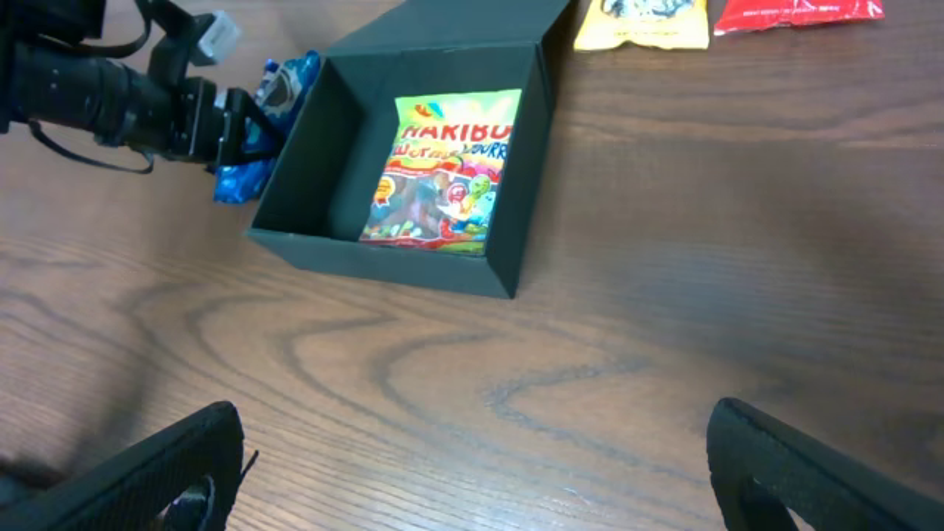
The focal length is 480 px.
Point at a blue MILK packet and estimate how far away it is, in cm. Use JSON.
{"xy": [286, 83], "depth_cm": 49.3}
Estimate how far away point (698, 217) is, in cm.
35.2
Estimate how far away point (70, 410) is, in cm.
45.1
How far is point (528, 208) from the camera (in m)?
0.381
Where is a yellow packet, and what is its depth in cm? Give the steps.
Pixel: (664, 24)
Opposite edges: (584, 25), (707, 25)
Apparent span = 707 - 584 = 123 px
True span ≈ 10.2 cm
Depth = focal length · true span / apparent span = 480 · 10.2 / 123 = 39.8 cm
